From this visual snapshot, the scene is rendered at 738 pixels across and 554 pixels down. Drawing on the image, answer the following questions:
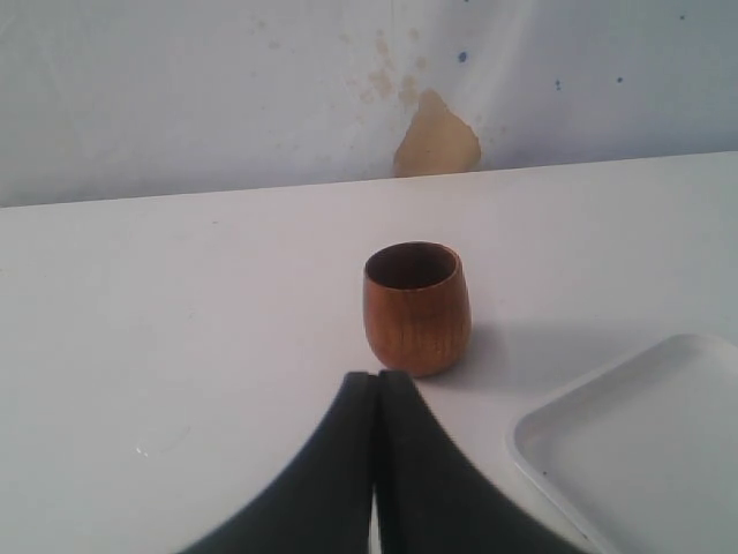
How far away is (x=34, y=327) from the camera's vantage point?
52.0cm

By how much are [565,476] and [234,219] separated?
47.8 cm

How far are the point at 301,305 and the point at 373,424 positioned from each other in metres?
0.409

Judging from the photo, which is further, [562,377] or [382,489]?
[562,377]

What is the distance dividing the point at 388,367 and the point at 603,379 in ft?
0.453

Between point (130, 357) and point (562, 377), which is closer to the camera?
point (562, 377)

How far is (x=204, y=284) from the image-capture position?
0.550 meters

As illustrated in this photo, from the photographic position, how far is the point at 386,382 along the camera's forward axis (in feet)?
0.358

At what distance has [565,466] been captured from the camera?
31.8 cm

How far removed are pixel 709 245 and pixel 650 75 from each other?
24.2cm

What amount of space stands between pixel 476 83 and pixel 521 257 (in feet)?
0.822

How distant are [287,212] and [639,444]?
1.496 ft

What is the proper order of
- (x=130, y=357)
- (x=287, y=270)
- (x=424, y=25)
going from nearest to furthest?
(x=130, y=357) < (x=287, y=270) < (x=424, y=25)

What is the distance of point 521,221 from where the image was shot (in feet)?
1.912

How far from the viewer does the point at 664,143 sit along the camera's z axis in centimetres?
68.4

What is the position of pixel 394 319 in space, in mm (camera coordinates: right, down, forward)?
(18, 44, 366)

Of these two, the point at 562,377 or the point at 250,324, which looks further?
the point at 250,324

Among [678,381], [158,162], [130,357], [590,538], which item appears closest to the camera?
[590,538]

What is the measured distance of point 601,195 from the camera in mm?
609

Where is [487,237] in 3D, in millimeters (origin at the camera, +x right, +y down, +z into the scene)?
(119, -14, 561)

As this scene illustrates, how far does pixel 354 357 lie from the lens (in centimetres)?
42.8

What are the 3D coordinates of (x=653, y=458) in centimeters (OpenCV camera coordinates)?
(15.7, 11.4, 31.6)

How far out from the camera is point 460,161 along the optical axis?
72.1 centimetres
